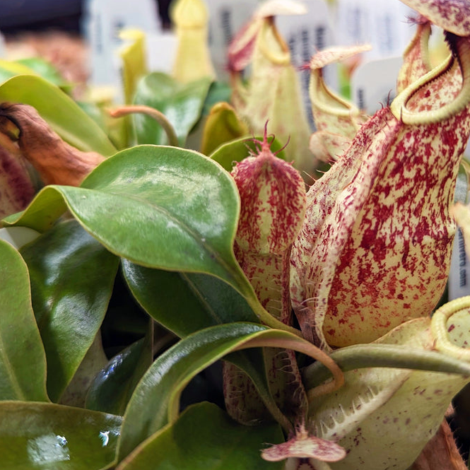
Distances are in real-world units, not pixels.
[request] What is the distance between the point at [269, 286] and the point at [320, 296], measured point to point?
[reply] 1.8 centimeters
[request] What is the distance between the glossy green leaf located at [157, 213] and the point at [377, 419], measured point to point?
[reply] 6.8 centimeters
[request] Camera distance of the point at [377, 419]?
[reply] 24.1 centimeters
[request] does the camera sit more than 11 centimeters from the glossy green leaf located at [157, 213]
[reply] yes
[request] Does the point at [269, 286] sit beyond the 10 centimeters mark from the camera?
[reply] yes
